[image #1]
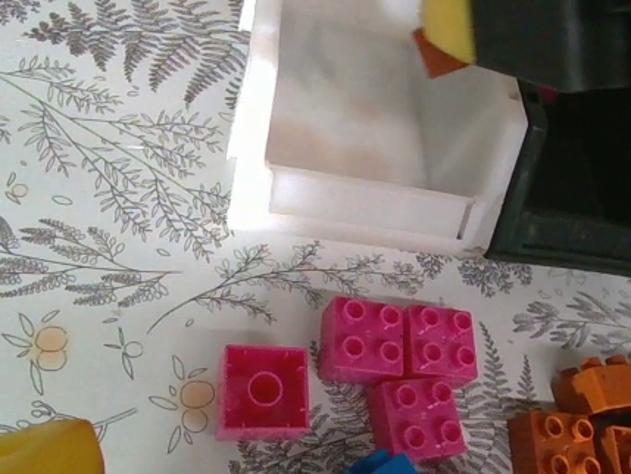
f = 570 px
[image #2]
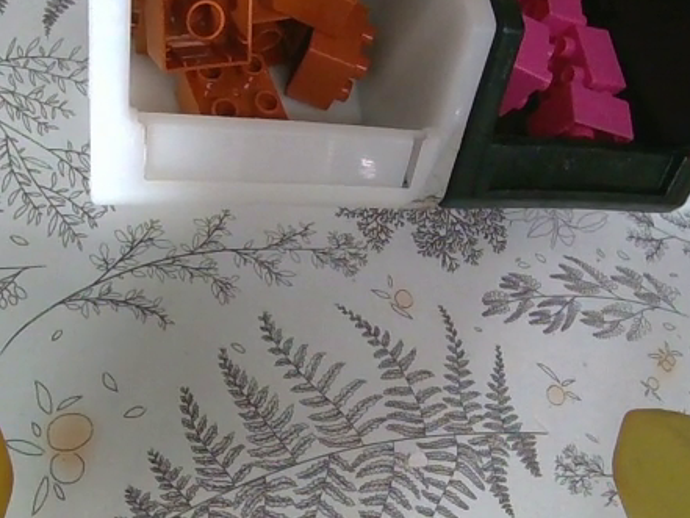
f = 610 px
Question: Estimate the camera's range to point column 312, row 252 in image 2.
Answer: Depth: 23.0 cm.

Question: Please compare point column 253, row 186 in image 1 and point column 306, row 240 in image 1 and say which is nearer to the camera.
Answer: Point column 253, row 186 in image 1.

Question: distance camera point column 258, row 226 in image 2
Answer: Estimated at 22.5 cm.

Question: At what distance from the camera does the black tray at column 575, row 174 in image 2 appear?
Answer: I'd estimate 24.2 cm.

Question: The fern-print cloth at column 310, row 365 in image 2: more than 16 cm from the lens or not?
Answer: Yes.

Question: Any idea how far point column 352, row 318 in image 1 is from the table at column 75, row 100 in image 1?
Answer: Looks like 16.6 cm.

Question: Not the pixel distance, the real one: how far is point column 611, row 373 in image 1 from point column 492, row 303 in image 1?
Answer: It comes to 6.5 cm.

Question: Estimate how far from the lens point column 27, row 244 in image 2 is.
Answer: Roughly 19.1 cm from the viewpoint.

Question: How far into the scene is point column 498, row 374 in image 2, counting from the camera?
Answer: It's about 24.4 cm away.

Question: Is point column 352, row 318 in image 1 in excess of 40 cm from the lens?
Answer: No.

